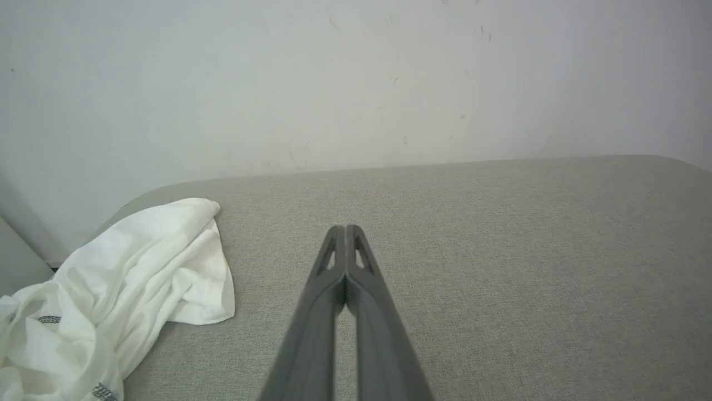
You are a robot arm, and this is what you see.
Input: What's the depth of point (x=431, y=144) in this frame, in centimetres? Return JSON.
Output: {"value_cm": 63.1}
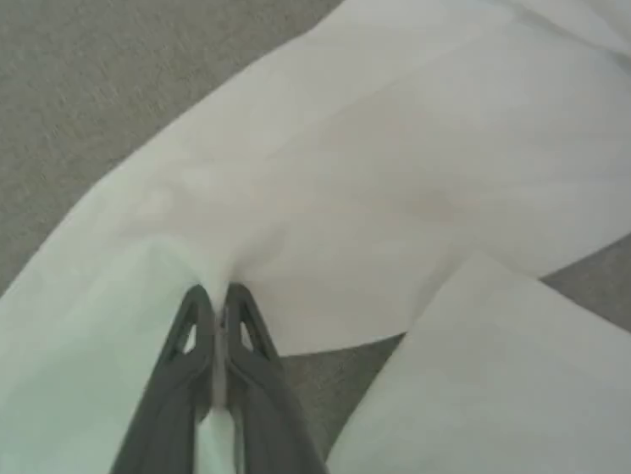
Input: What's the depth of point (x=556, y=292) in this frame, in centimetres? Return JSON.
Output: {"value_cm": 15.1}
